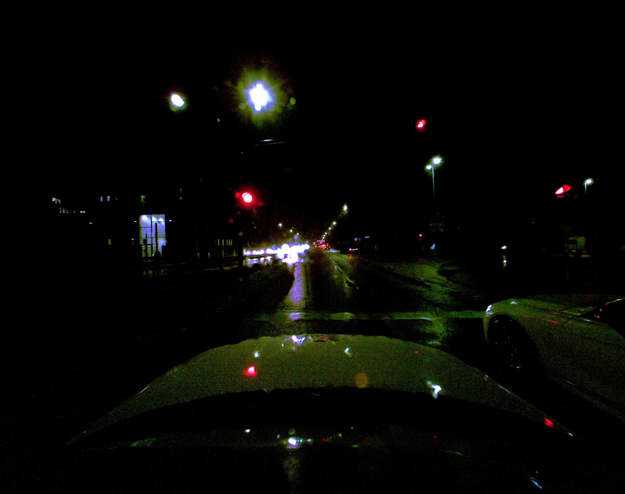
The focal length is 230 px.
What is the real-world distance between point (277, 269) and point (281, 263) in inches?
153

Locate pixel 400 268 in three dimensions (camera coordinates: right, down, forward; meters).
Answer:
(5.25, 1.42, 14.66)

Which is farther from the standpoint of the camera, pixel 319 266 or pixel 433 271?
pixel 319 266

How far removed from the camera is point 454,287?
8.20 metres

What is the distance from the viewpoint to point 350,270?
14.4 meters

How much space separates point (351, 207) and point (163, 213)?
39944 millimetres

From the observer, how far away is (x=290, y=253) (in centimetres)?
4525

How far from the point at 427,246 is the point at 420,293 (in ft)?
144

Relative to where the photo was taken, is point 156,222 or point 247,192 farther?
point 156,222

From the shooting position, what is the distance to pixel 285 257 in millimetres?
16749

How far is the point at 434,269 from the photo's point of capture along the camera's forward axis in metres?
14.2

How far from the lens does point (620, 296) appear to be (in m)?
1.92

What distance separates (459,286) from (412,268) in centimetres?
634

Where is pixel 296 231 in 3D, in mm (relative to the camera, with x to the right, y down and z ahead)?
(-3610, -2460, 42180)

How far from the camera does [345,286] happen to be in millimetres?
8920

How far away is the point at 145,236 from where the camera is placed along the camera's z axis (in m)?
27.2

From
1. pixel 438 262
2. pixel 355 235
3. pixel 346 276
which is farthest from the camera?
pixel 355 235

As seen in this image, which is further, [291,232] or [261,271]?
[291,232]

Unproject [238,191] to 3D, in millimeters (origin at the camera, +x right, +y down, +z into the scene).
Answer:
(-2952, -2001, 8821)

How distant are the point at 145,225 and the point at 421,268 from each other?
30286 millimetres

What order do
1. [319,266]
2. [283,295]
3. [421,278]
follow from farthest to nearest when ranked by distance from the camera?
[319,266] > [421,278] > [283,295]

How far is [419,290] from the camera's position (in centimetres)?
790

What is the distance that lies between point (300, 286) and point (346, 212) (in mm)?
51322
